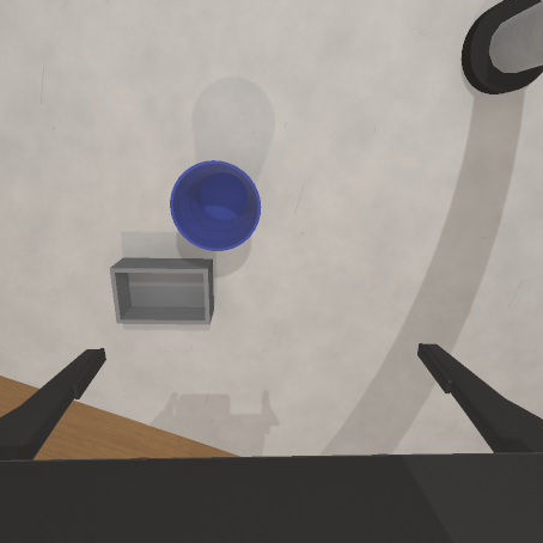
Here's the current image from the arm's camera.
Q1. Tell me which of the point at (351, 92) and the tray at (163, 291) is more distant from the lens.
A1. the tray at (163, 291)

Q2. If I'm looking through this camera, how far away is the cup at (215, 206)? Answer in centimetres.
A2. 41.8 centimetres

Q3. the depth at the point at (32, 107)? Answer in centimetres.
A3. 37.5 centimetres

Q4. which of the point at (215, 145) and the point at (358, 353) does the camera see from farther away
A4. the point at (358, 353)

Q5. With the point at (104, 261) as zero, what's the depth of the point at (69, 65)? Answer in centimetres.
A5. -8.0 centimetres

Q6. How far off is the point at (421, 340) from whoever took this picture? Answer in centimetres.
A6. 49.6 centimetres

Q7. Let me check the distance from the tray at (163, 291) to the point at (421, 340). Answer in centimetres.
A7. 37.0 centimetres

